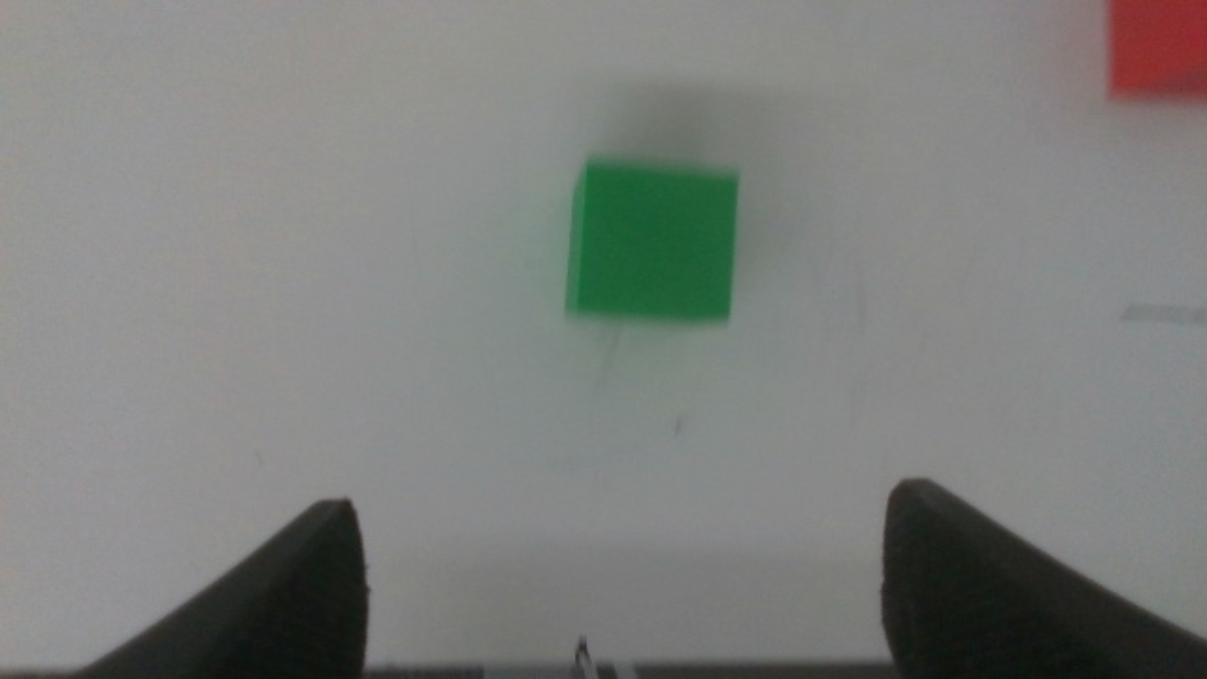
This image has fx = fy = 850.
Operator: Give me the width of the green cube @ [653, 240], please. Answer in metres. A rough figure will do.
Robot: roughly 0.05 metres
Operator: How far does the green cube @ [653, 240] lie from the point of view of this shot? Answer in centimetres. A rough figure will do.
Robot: roughly 27 centimetres
